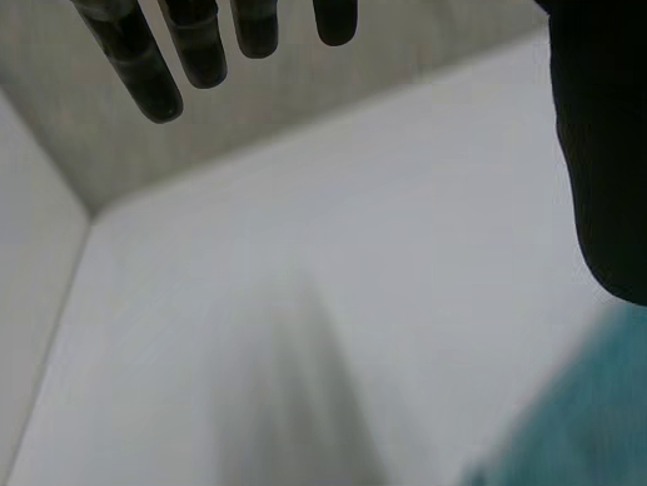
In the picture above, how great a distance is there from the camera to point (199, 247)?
0.56m

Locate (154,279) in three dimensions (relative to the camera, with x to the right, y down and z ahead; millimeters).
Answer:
(-182, 40, 543)

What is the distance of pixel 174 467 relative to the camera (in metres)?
0.34

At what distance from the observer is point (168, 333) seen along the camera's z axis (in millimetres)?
458

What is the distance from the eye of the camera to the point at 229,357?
0.41 m

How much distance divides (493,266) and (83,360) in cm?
38.0

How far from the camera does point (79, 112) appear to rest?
2.229 feet

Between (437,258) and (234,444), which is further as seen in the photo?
(437,258)

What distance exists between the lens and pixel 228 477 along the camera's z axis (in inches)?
12.47

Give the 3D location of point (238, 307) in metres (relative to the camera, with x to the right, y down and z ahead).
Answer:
(-0.077, 0.059, 0.455)

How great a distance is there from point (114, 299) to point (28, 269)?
0.307 feet

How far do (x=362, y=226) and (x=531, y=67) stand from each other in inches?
15.44

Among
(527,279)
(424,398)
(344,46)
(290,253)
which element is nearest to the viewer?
(424,398)

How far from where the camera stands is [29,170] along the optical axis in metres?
0.62

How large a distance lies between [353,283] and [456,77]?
0.46 meters

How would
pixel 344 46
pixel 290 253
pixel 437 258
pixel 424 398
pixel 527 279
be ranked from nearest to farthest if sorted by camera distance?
pixel 424 398 < pixel 527 279 < pixel 437 258 < pixel 290 253 < pixel 344 46

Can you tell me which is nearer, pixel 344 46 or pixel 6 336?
pixel 6 336

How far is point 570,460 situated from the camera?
0.817 ft

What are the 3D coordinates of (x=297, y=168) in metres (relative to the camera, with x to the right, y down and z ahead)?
(-0.034, -0.098, 0.648)

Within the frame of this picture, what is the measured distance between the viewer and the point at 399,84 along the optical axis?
760 millimetres

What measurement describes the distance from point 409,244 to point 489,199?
0.295ft

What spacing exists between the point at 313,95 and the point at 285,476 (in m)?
0.57

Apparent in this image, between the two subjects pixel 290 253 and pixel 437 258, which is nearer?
pixel 437 258
